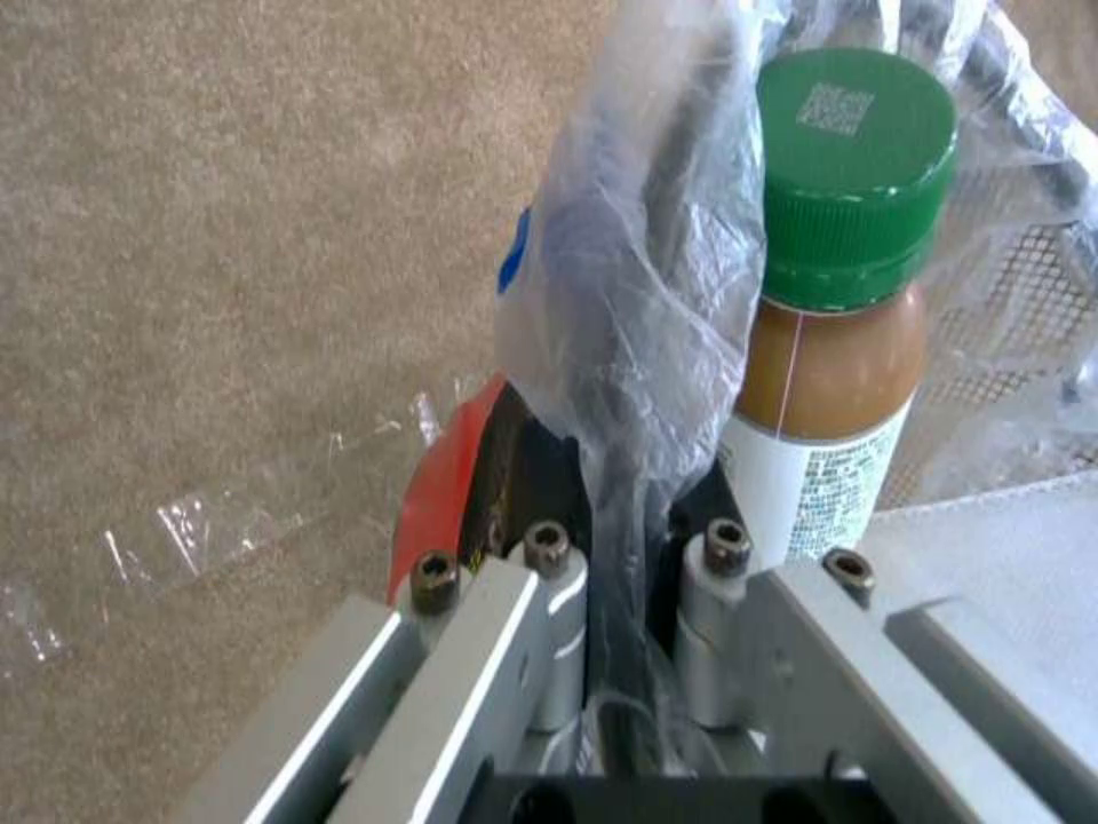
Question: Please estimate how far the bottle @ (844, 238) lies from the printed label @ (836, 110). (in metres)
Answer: 0.025

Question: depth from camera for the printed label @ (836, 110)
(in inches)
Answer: 5.5

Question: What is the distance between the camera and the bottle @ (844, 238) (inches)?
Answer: 5.5

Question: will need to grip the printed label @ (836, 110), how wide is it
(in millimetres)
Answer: 15

